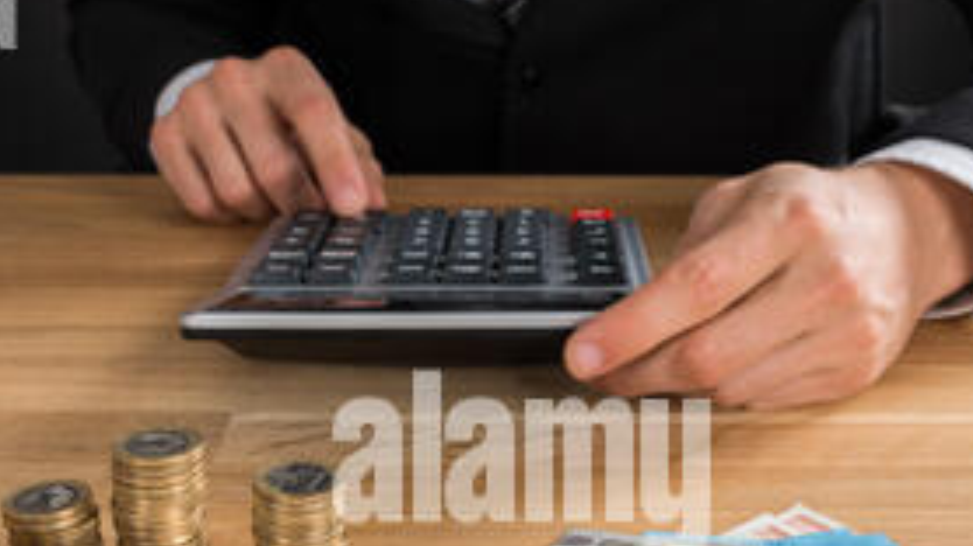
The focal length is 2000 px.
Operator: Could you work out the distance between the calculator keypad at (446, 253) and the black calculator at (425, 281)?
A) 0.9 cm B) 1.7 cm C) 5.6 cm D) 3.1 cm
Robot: D) 3.1 cm
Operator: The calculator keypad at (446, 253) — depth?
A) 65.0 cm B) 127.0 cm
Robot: A) 65.0 cm
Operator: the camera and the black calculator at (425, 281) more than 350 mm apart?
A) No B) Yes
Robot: B) Yes
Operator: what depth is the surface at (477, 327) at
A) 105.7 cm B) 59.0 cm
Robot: B) 59.0 cm
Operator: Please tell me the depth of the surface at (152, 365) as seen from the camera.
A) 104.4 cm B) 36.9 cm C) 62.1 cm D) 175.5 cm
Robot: C) 62.1 cm
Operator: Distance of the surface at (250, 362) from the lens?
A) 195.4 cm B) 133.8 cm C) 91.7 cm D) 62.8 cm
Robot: D) 62.8 cm
